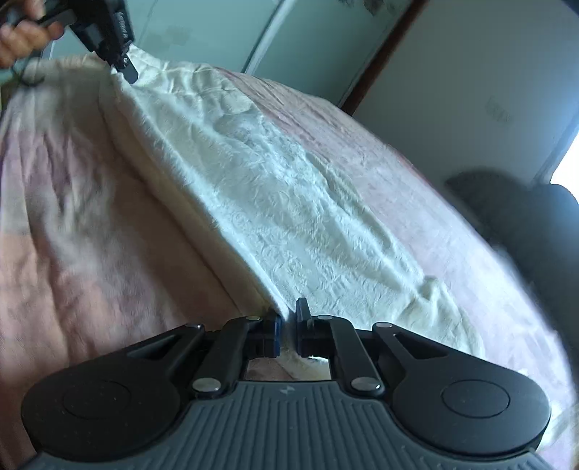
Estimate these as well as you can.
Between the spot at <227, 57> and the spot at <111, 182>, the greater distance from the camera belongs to the spot at <227, 57>.
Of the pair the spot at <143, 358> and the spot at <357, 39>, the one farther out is the spot at <357, 39>.
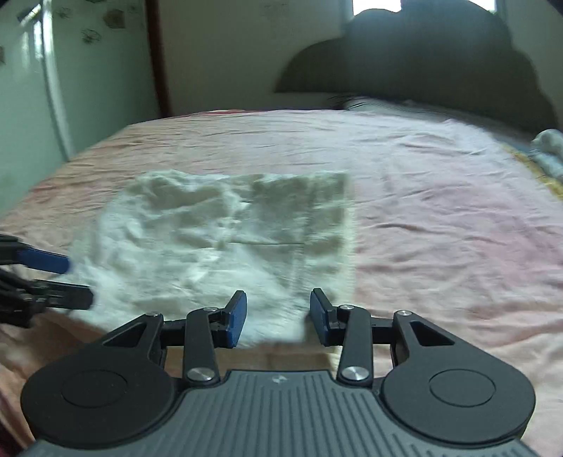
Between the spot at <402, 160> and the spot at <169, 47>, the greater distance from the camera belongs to the spot at <169, 47>.
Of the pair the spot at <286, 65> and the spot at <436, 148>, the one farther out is the spot at <286, 65>.
